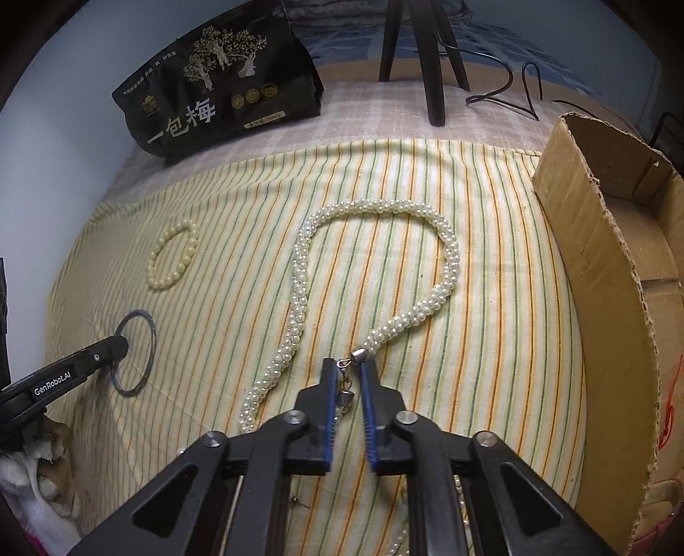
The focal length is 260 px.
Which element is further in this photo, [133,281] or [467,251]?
[133,281]

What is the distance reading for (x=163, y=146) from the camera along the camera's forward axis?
23.3cm

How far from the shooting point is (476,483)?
0.159ft

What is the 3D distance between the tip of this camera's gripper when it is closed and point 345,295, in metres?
0.038

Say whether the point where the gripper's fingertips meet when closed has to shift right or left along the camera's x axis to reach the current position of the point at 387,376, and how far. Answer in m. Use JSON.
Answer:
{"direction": "right", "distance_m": 0.019}

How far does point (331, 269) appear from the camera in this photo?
14.5 centimetres

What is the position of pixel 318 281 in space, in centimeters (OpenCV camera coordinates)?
(-1.4, -0.9, 14.4)

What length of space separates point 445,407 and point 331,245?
0.106m

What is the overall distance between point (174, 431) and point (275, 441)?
0.120 meters

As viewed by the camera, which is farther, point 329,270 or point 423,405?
point 329,270

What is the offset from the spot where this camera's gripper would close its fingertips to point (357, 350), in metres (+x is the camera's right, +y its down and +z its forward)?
(0.005, -0.012, -0.007)

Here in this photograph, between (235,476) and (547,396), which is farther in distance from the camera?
(547,396)

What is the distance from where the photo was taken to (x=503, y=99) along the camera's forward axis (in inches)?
7.68

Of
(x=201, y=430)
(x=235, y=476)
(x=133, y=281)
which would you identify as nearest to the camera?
(x=235, y=476)

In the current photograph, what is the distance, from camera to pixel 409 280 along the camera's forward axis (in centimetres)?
13.3

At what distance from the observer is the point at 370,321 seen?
0.129 m

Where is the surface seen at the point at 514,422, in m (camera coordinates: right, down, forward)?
(0.080, 0.059, 0.094)

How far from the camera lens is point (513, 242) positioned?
0.128m

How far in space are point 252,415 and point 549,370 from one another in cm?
15.4

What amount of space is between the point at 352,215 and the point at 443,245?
0.059m

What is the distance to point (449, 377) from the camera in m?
0.111

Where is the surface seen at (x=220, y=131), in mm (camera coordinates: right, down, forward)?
(-140, -187, 229)

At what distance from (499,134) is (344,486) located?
0.280 meters

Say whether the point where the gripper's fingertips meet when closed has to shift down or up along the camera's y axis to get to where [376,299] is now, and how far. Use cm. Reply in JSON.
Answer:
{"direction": "up", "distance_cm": 3.5}

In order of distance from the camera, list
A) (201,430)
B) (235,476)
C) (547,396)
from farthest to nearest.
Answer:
(201,430)
(547,396)
(235,476)

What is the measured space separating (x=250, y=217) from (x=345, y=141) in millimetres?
101

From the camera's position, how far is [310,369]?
12.6 cm
